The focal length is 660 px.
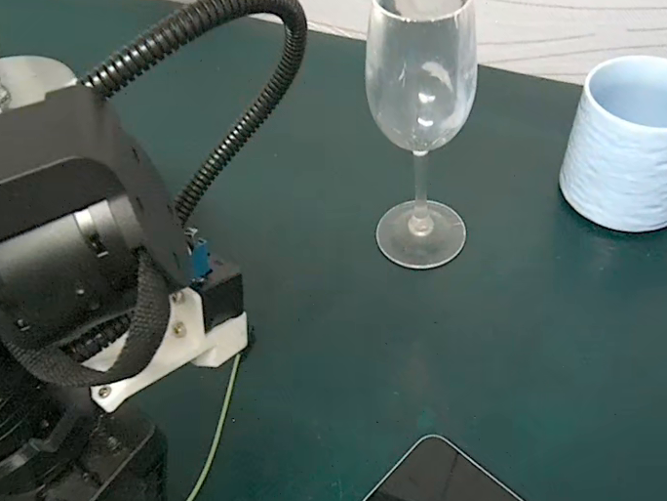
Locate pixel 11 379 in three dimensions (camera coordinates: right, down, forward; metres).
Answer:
(-0.125, 0.048, 0.262)

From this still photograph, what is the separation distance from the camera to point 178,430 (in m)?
0.413

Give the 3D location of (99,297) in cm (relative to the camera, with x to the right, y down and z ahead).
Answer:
(-7.7, 1.5, 22.3)

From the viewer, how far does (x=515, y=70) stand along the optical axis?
67.6cm

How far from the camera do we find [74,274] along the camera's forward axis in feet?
0.721

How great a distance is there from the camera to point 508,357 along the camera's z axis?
43.2 cm

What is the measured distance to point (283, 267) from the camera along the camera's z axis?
0.505 meters

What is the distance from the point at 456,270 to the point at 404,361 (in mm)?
91

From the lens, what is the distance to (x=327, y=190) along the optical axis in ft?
1.847

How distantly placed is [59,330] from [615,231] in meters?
0.423

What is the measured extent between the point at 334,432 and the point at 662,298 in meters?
0.252

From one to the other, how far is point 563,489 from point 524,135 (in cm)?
32.5

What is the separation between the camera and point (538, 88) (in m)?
0.646

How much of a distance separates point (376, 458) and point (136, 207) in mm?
231

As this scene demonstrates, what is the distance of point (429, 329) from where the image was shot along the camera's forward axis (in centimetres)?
45.4

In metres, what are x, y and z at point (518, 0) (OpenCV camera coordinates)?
(0.178, -0.218, 0.634)

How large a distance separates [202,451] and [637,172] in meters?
0.351

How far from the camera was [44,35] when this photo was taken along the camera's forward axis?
77.5 centimetres
